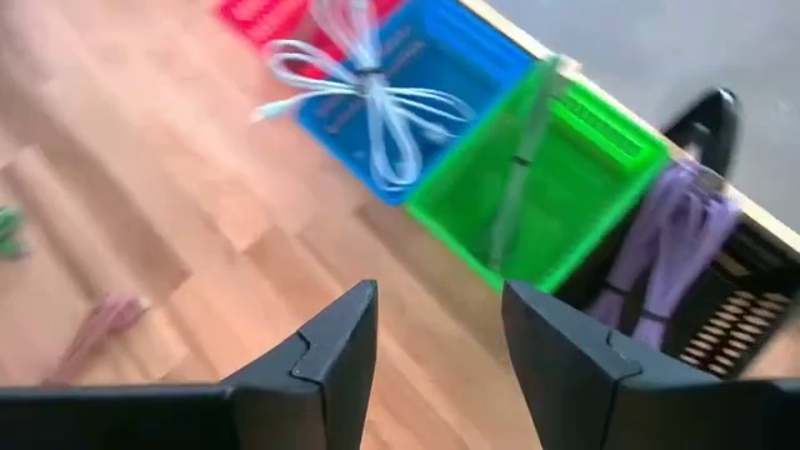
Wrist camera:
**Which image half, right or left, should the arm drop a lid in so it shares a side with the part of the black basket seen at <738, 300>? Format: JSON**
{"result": "right"}

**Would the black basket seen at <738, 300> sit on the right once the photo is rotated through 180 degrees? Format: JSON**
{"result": "no"}

